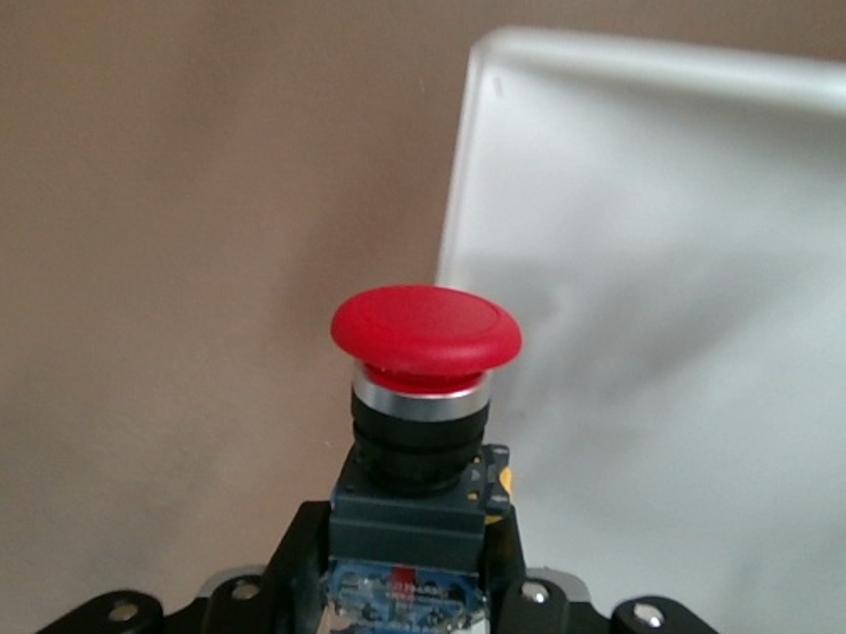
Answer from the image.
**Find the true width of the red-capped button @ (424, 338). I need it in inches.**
1.5

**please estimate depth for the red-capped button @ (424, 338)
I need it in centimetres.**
13.1

